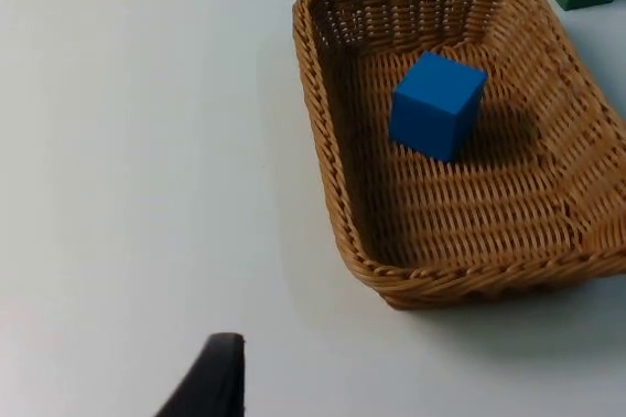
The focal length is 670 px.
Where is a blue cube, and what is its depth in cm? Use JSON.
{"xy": [436, 106], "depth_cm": 47.2}
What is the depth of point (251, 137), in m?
0.55
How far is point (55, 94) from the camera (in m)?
0.60
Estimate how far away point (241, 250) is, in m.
0.48
